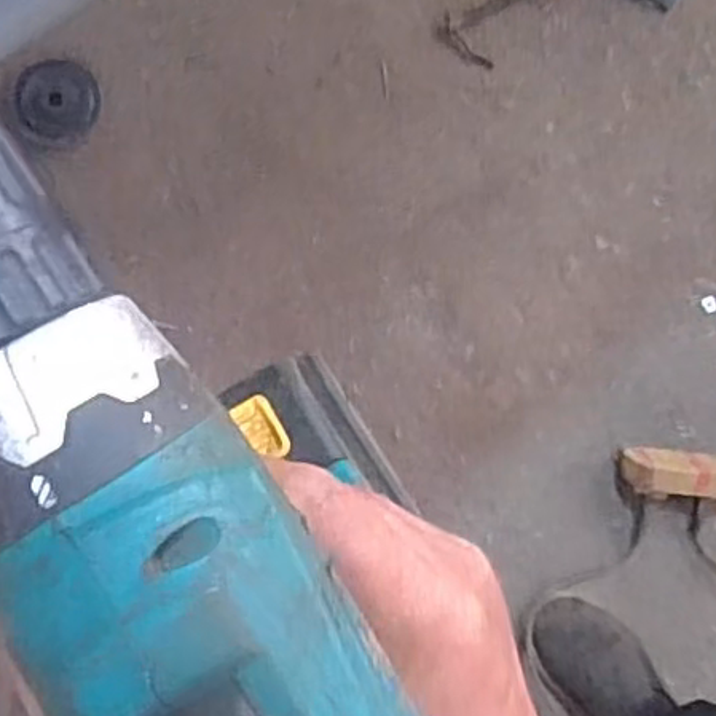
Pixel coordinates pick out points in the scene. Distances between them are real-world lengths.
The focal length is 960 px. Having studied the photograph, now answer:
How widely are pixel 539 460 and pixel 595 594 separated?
17.0 centimetres

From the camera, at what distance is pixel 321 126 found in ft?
3.66

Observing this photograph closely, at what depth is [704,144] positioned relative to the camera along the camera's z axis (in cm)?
118.5

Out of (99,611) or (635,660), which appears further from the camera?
(635,660)

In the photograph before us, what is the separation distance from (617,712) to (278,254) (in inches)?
25.21

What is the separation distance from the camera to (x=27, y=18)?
271 mm

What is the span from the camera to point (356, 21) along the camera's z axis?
1.14 m

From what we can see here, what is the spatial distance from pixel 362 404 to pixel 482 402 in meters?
0.14

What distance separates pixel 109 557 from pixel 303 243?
3.210 ft

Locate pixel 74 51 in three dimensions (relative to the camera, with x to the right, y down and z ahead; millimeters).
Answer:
(-324, -350, 1082)

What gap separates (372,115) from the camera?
1136 millimetres

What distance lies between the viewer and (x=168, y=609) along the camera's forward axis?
0.479 feet

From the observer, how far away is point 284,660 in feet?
0.49

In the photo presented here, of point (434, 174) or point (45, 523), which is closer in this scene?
point (45, 523)

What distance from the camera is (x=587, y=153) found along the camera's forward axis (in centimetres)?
116.0

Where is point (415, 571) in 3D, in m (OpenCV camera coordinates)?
(0.013, 0.046, 0.212)

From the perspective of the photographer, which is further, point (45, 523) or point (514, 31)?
point (514, 31)

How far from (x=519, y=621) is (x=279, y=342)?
0.43 m

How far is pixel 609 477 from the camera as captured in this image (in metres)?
1.15

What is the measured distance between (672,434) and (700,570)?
0.16m

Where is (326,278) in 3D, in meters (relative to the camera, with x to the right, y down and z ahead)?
(-0.037, -0.094, 1.117)
